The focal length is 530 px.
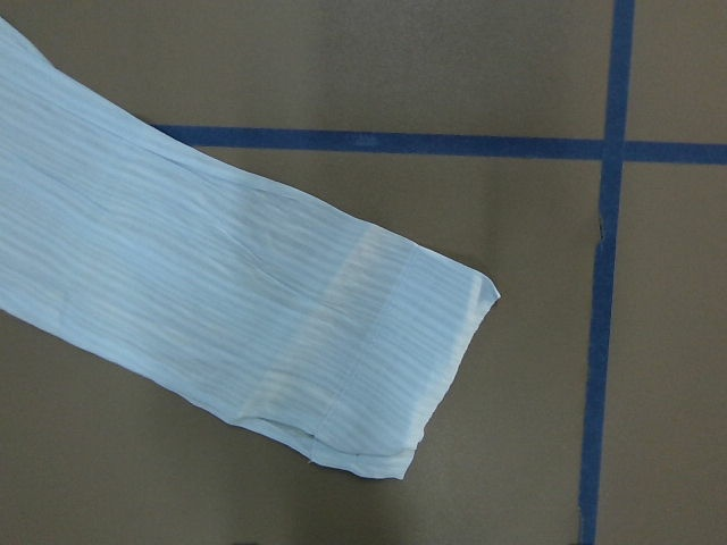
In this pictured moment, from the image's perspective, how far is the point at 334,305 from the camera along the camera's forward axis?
0.873 ft

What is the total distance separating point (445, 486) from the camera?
27.1 centimetres

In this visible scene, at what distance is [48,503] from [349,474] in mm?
163

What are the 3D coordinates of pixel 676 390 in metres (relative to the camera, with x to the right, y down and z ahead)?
(0.156, 0.060, 0.263)

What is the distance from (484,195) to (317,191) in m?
0.084

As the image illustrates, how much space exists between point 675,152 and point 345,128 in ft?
0.533

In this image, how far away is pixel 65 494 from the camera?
28.0cm

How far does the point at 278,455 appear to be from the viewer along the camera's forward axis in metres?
0.275

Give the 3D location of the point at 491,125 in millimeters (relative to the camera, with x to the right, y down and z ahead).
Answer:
(63, -72, 260)

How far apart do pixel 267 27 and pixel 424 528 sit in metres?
0.268

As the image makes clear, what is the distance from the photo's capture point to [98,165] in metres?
0.268

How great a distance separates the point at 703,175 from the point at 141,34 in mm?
290

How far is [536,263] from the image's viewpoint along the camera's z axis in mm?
263

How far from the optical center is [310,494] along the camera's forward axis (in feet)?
0.902

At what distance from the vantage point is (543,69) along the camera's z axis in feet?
0.846

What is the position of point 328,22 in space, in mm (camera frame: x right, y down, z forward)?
(-18, -124, 261)

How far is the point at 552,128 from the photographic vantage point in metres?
0.259

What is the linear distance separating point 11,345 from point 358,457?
193 millimetres
